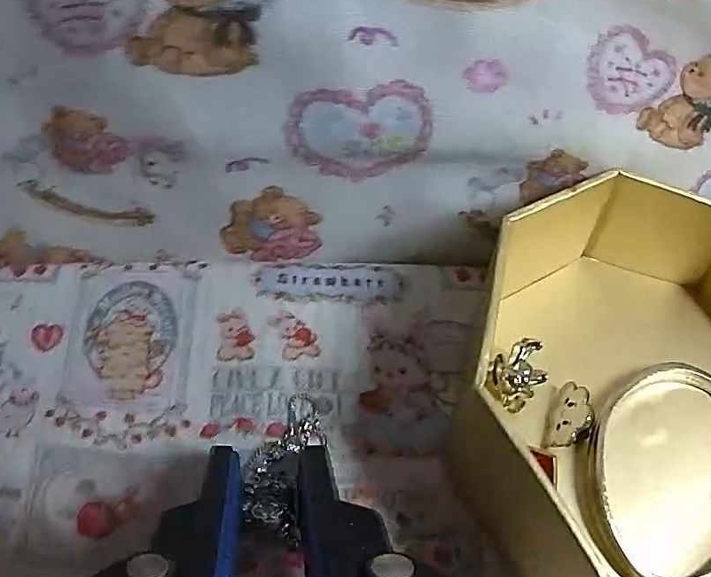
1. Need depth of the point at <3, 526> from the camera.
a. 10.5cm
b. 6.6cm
a
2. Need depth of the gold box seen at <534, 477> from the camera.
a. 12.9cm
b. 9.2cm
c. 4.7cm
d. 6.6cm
b
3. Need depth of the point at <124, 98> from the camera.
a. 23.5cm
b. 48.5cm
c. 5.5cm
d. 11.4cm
d
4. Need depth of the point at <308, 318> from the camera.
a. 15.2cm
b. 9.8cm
a
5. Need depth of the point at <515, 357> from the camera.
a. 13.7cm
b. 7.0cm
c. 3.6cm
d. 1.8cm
a
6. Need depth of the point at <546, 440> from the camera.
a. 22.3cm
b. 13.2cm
b
